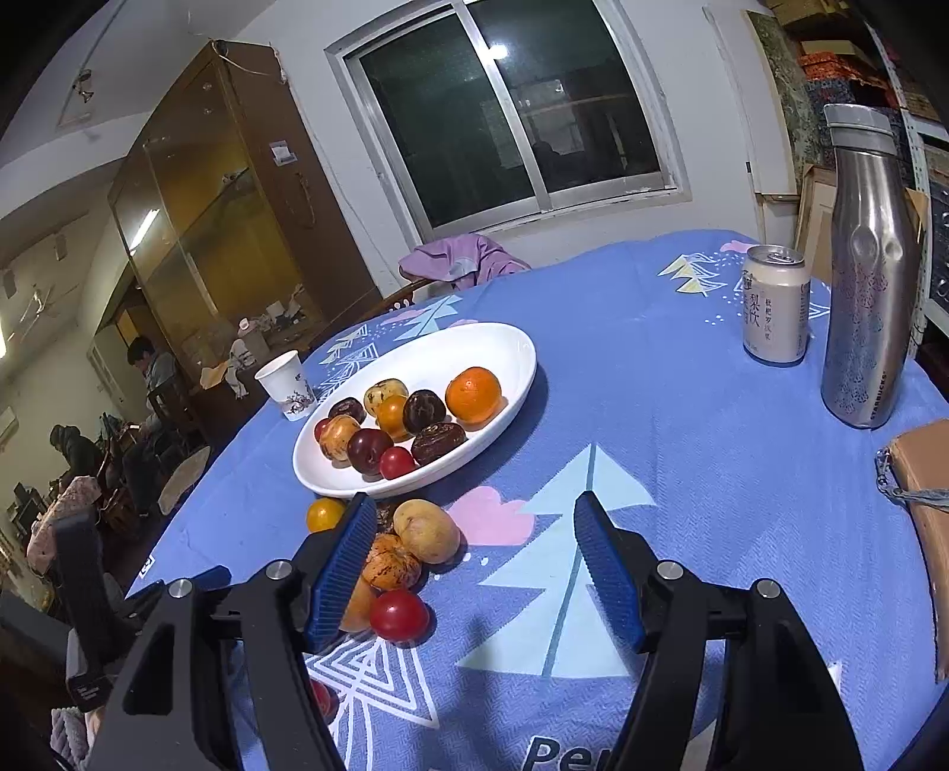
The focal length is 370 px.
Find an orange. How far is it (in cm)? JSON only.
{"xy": [473, 397], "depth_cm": 28.5}
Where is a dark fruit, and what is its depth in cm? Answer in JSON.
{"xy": [367, 445], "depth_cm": 28.2}
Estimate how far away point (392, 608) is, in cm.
16.8
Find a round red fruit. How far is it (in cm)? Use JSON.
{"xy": [397, 614], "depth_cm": 16.7}
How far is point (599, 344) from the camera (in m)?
0.357
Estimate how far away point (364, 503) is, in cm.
10.9
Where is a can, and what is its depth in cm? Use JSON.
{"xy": [776, 279], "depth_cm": 19.5}
